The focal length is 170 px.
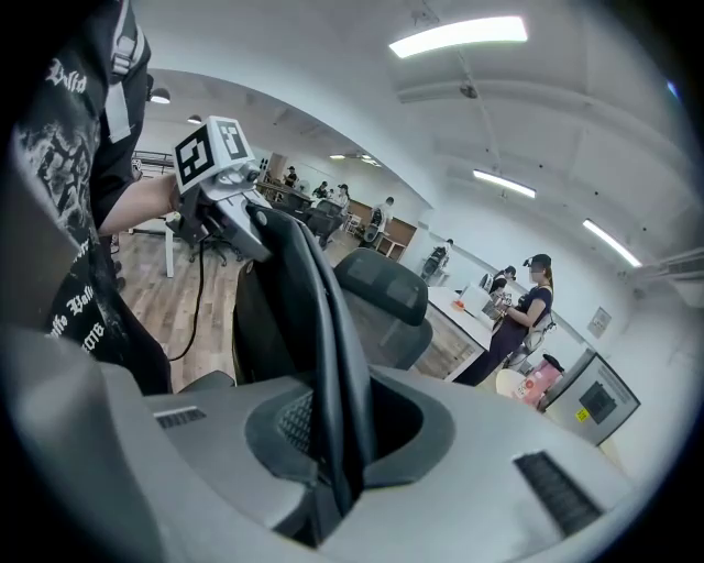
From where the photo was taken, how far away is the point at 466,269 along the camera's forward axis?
3.86m

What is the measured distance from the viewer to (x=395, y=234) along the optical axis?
18.034 feet

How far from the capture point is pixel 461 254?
13.056 feet

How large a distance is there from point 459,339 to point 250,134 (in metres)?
8.35

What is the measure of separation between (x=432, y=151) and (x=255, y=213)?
4716 millimetres

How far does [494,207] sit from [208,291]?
18.639ft

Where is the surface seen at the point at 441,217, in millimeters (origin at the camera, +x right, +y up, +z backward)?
(2614, 1688, -4367)

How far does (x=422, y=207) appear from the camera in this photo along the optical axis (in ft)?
15.70

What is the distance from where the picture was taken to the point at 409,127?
262.1 cm

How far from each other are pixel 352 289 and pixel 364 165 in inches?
279.44

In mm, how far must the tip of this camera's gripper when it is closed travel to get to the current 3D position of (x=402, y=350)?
540

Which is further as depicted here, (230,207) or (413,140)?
(413,140)

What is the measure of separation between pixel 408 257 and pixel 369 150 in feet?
11.27

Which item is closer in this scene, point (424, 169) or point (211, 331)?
point (211, 331)

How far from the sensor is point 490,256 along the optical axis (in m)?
3.39

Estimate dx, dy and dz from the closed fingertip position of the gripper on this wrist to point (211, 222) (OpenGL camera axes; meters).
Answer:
(-0.168, 0.118, -0.058)

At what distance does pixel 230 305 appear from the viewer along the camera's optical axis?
52.68 inches

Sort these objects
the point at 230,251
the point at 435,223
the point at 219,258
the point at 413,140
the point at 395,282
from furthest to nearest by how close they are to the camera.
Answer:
the point at 435,223 → the point at 413,140 → the point at 230,251 → the point at 219,258 → the point at 395,282

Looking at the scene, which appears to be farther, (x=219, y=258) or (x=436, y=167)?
(x=436, y=167)

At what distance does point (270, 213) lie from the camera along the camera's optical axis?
19.3cm

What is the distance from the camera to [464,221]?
3.88 m

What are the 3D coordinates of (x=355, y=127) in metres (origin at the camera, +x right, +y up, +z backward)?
(0.058, 2.474, -2.224)

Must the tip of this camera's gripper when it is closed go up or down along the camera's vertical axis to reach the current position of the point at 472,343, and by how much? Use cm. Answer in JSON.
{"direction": "down", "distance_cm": 47.7}

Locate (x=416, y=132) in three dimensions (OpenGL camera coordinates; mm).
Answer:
(1369, 3049, -2762)

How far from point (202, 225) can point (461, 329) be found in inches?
59.22

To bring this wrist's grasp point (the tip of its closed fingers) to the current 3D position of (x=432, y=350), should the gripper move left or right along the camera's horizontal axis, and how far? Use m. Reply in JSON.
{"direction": "right", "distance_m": 1.123}

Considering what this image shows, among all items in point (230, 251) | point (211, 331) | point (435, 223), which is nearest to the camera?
point (211, 331)
